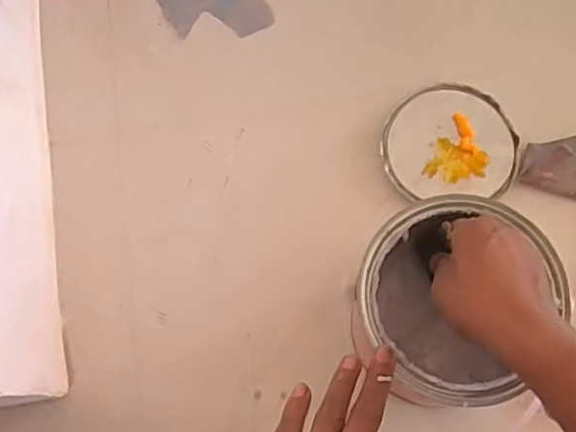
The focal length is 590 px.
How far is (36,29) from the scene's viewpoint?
682 mm

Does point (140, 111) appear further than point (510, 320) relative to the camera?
Yes

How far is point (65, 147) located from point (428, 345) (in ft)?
1.40

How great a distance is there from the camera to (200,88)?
0.66 metres

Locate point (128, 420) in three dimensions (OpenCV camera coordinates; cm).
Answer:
(-14.9, 19.2, 56.9)

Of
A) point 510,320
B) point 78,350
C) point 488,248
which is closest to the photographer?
point 510,320

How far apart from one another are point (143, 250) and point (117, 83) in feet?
0.64

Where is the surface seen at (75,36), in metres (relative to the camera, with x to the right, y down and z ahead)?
(-0.239, -0.202, 0.692)

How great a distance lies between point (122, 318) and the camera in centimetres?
59.7

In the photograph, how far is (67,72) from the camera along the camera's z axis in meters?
0.68

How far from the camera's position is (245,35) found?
68.1 cm

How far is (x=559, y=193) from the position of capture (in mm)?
586

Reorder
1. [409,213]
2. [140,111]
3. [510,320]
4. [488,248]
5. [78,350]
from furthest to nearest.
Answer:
[140,111] → [78,350] → [409,213] → [488,248] → [510,320]

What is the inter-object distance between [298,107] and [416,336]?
0.28m

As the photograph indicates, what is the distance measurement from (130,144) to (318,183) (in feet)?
0.68

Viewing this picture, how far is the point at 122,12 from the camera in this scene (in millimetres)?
700

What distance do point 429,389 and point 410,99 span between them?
33.2 cm

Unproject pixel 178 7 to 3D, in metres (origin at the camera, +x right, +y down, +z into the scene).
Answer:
(-0.125, -0.239, 0.693)

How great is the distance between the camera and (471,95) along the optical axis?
624 mm

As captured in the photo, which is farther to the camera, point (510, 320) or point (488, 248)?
point (488, 248)

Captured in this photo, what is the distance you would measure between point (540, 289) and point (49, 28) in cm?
60.2

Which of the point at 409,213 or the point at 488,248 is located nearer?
the point at 488,248

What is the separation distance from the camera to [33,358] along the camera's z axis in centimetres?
52.8
